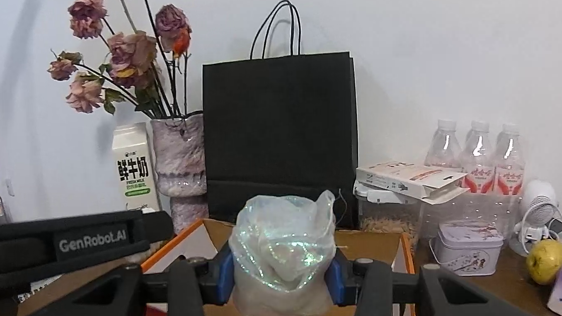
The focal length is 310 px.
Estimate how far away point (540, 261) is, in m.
0.32
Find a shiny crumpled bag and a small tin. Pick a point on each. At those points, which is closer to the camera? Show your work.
Shiny crumpled bag: at (284, 261), depth ≈ 10.8 cm
Small tin: at (468, 250), depth ≈ 38.7 cm
Comparison: 10.8 < 38.7
Closer to the camera: shiny crumpled bag
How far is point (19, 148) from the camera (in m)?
0.96
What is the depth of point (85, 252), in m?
0.09
